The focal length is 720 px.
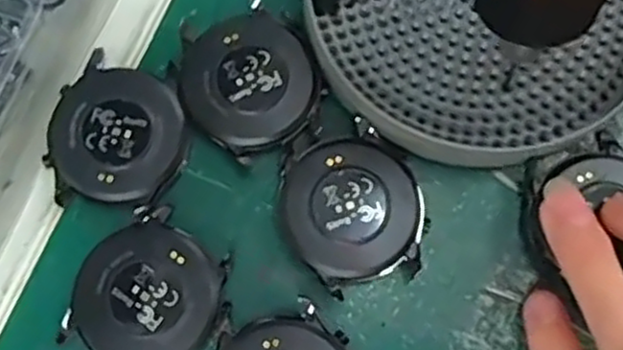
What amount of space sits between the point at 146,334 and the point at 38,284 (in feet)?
0.13

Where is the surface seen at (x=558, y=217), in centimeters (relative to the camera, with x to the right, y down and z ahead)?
(7.3, 1.3, 21.9)

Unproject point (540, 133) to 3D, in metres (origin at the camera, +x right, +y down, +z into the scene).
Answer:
(0.073, -0.013, 0.235)

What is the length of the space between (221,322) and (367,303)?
0.05 meters

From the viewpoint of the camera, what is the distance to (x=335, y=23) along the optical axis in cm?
24.2

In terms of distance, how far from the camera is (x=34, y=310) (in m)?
0.22

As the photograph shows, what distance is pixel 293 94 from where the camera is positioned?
23.4 centimetres

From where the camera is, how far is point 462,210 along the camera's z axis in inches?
9.26

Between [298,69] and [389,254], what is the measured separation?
67 mm

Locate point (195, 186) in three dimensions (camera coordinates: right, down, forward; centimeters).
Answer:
(-3.8, 0.4, 23.5)

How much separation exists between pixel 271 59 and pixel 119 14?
0.06 m

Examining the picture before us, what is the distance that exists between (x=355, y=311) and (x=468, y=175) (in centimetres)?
5.8

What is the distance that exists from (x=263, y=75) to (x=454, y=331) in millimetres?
101

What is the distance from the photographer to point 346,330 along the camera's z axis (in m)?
0.23

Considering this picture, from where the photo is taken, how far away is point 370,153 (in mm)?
230

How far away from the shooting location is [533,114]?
0.24 m

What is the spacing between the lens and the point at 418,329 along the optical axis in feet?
0.74

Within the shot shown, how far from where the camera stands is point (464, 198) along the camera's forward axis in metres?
0.24
